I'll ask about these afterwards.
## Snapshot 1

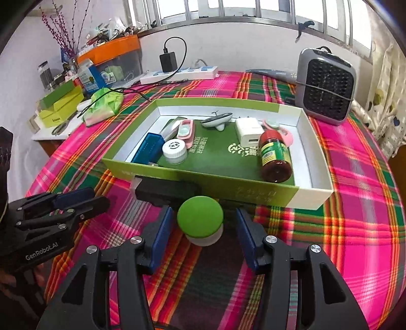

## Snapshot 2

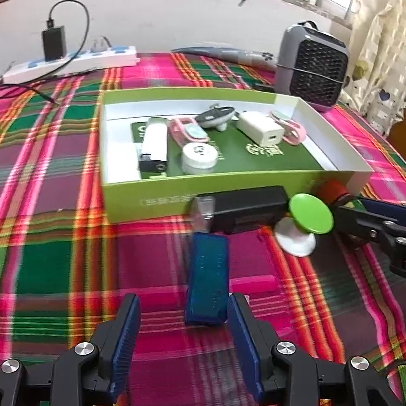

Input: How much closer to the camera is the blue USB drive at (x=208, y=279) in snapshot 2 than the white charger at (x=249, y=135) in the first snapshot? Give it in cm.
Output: 3.9 cm
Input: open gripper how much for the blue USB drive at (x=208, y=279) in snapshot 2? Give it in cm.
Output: 2.3 cm
